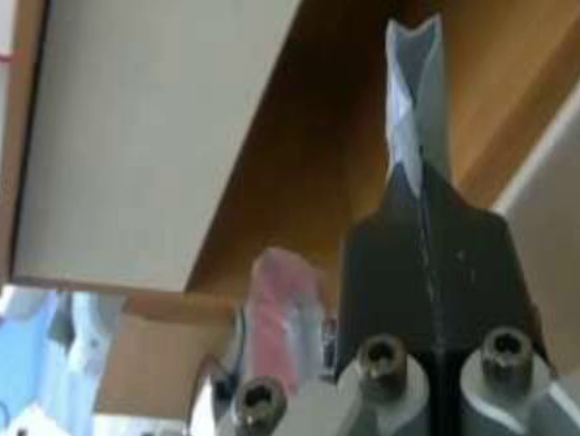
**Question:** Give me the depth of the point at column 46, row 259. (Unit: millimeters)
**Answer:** 556

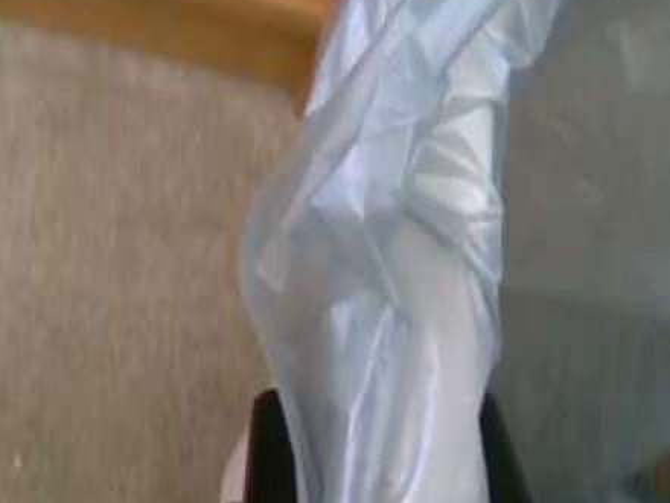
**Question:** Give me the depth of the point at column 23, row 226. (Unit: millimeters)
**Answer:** 390

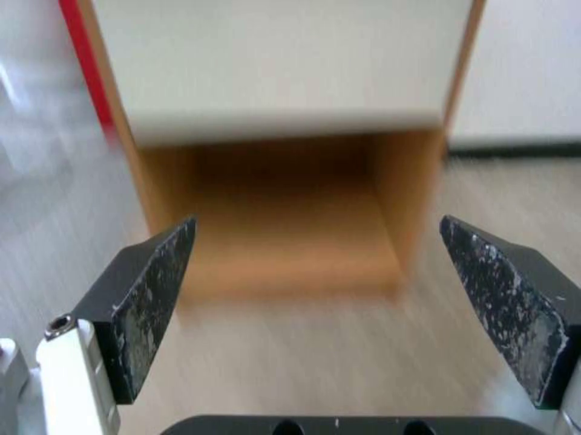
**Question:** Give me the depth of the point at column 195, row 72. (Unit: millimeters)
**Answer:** 290

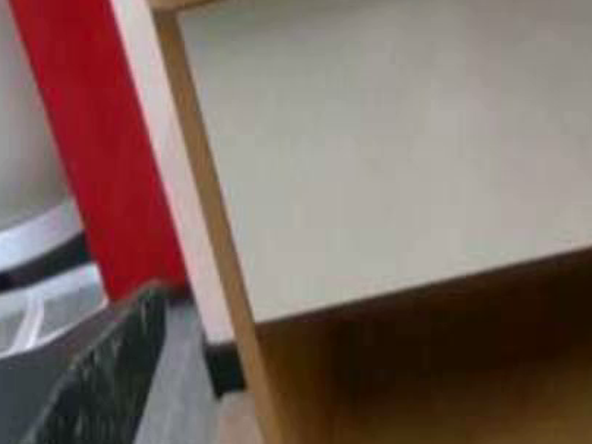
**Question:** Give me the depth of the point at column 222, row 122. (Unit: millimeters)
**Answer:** 382

